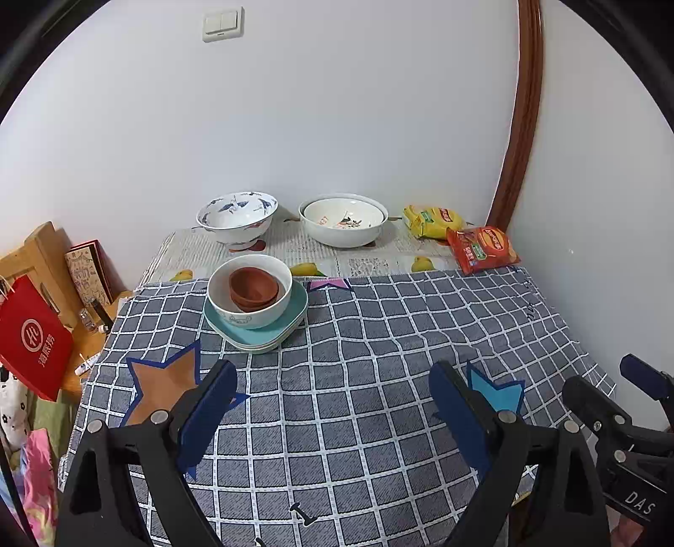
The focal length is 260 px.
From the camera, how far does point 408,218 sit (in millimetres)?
629

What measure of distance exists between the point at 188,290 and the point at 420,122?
0.652m

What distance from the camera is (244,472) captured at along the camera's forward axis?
0.223m

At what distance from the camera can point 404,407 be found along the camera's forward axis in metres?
0.296

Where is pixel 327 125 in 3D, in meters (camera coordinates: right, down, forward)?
(-0.012, -0.386, 0.506)

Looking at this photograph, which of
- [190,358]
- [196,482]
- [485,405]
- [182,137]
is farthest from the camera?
[182,137]

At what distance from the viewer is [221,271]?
366 mm

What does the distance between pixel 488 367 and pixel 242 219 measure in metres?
0.596

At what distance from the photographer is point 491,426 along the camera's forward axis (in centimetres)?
6.4

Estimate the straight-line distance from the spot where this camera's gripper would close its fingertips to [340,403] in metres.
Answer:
0.198

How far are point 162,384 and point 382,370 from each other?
0.984 feet

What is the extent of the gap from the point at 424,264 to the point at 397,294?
123 millimetres

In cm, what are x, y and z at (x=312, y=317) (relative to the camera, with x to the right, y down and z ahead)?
(-3.2, 3.8, 40.4)

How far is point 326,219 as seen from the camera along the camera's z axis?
0.613m

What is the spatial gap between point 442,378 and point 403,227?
1.975ft

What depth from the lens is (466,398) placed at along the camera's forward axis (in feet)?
0.259

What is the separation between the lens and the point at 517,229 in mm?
655

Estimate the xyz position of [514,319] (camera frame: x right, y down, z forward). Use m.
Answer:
(0.346, 0.050, 0.405)

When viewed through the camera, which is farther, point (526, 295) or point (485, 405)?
point (526, 295)

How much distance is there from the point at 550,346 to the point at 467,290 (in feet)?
0.708

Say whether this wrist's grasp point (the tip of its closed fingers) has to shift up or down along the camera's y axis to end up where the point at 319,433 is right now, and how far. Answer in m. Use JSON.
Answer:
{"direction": "down", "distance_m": 0.128}

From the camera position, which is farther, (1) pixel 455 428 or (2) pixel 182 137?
(2) pixel 182 137

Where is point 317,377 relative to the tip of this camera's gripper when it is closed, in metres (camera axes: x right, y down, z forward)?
(-0.019, 0.072, 0.186)

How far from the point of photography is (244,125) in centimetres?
47.0

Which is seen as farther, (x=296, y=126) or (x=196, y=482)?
(x=296, y=126)

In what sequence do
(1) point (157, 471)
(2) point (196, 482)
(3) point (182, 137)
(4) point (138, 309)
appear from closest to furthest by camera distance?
(1) point (157, 471), (2) point (196, 482), (4) point (138, 309), (3) point (182, 137)

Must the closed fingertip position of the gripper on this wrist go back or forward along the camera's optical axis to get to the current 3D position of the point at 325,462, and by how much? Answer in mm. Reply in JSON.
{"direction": "forward", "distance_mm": 113}
